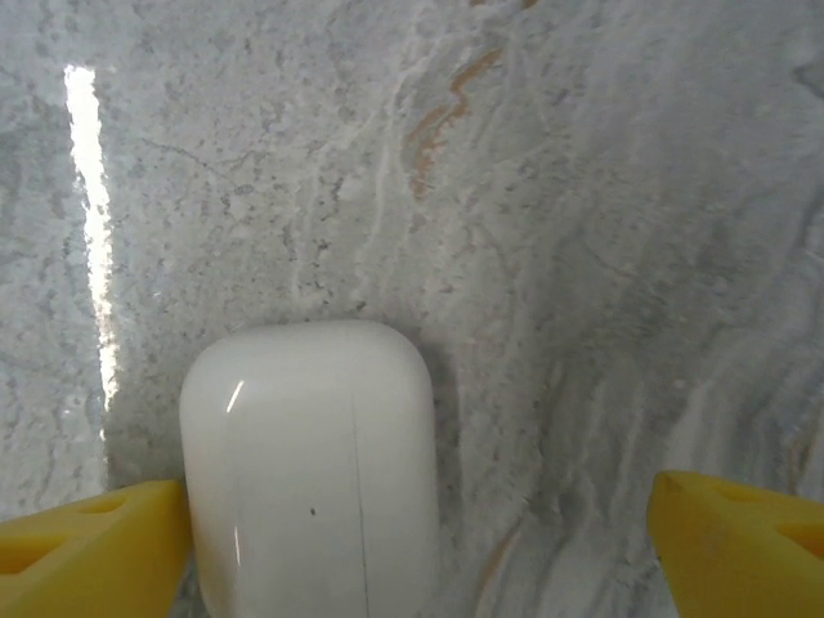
Prompt: how much distance between gripper fingers and the shiny white case @ column 309, row 477
(A) 2.2 centimetres
(B) 4.0 centimetres
(C) 7.2 centimetres
(D) 12.9 centimetres
Response: A

